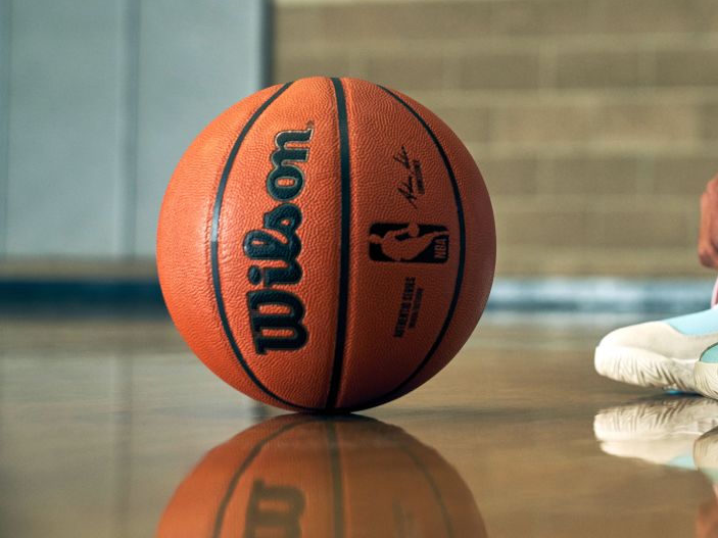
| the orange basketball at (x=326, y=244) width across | 0.24 metres |
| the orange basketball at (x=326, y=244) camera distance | 1.47 metres |
